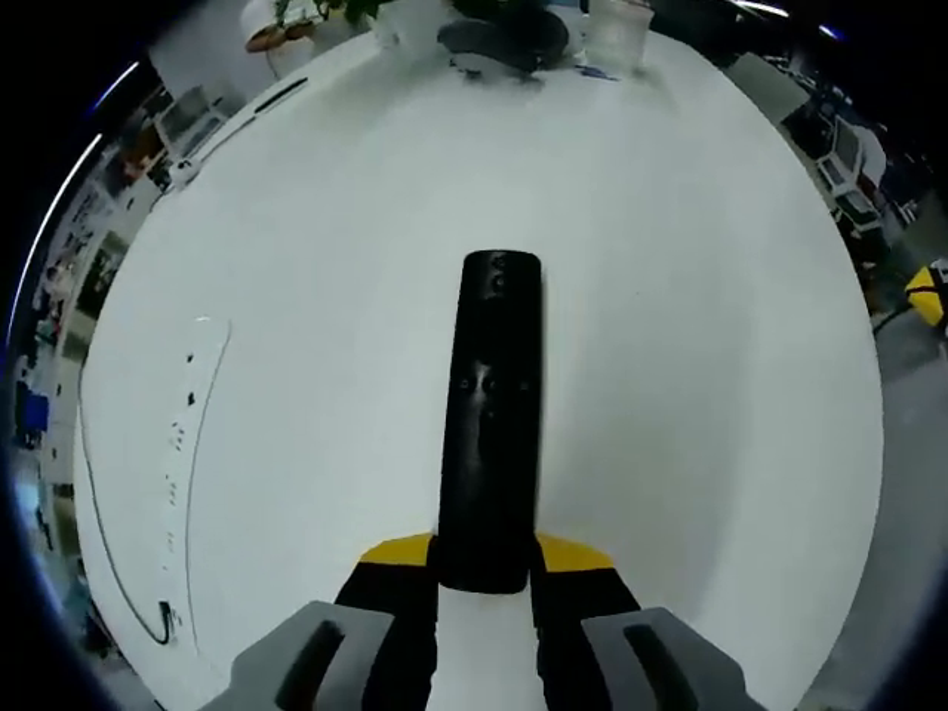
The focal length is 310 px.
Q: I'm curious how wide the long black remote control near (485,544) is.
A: 3.6 cm
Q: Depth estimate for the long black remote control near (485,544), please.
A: 10.3 cm
